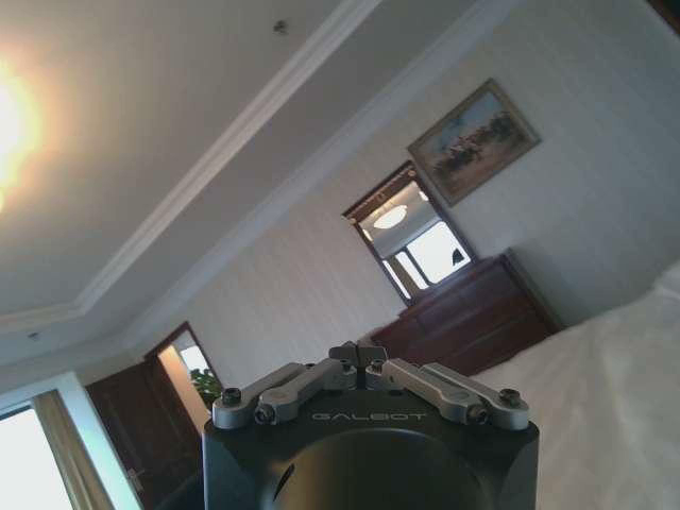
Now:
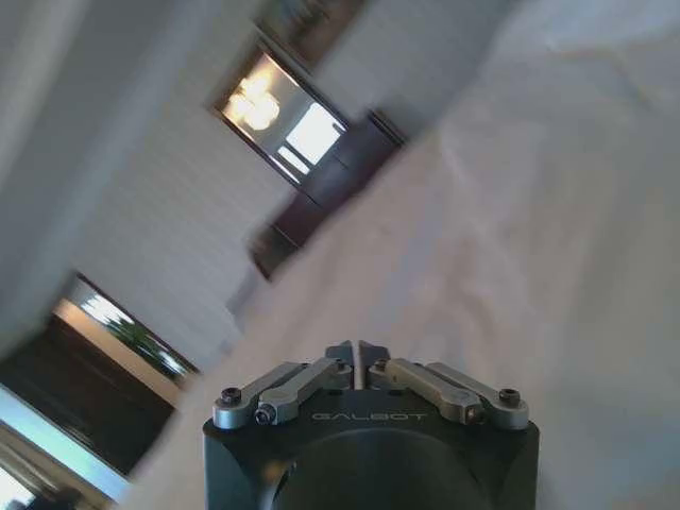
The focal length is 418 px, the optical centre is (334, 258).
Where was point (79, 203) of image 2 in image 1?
[208, 263]
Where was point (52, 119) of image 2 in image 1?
[214, 196]
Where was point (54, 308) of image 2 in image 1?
[158, 347]
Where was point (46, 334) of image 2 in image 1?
[142, 366]
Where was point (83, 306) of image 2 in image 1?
[181, 351]
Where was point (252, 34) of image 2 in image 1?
[403, 157]
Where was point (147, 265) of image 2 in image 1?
[246, 334]
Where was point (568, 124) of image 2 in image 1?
out of view
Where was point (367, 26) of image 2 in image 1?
[517, 171]
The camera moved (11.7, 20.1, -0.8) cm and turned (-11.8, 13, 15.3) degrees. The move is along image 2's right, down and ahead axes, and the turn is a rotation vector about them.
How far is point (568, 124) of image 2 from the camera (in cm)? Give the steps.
In image 1: out of view, so can't triangulate
Estimated depth: about 39.9 cm
